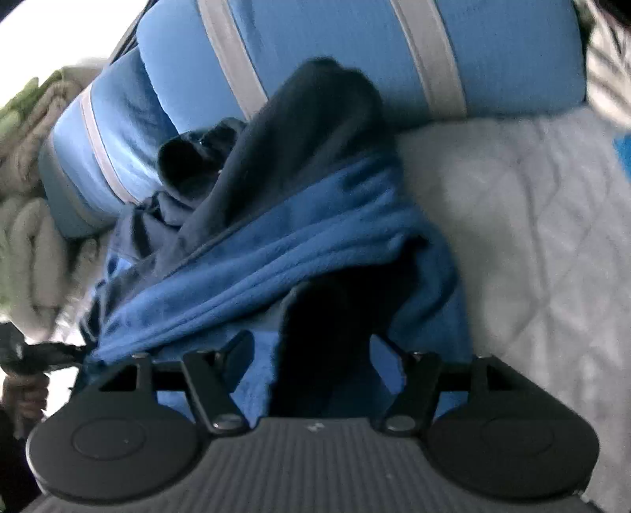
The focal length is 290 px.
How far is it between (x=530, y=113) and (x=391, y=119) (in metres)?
0.163

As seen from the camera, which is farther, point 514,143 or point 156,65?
point 156,65

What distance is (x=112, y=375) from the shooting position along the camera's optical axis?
2.70 inches

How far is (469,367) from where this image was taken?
0.079 metres

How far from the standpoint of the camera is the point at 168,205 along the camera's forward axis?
38.8 centimetres

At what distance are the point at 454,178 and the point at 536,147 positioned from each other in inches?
4.00

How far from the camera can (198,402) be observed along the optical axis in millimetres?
62

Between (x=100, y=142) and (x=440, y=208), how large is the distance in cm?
61.1

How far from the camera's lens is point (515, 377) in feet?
0.224

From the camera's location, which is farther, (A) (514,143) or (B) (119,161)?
(B) (119,161)

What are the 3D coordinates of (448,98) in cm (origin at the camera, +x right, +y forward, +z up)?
(14.1, 24.6, 17.1)

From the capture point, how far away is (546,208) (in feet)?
0.578

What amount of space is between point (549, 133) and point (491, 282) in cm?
19.1

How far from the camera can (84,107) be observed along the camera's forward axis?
15.76 inches

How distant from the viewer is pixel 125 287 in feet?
1.145

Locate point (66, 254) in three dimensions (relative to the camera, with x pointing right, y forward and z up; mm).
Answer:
(-725, 633, 26)

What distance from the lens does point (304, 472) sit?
42 millimetres

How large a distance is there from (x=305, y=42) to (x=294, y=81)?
105mm

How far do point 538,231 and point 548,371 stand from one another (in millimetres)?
104

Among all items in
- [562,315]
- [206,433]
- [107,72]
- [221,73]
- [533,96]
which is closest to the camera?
[206,433]

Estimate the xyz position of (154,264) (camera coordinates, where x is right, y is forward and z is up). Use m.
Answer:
(-0.199, 0.330, -0.001)

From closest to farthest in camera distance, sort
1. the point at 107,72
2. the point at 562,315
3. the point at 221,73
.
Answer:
1. the point at 562,315
2. the point at 221,73
3. the point at 107,72

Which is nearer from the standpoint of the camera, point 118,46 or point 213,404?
point 213,404
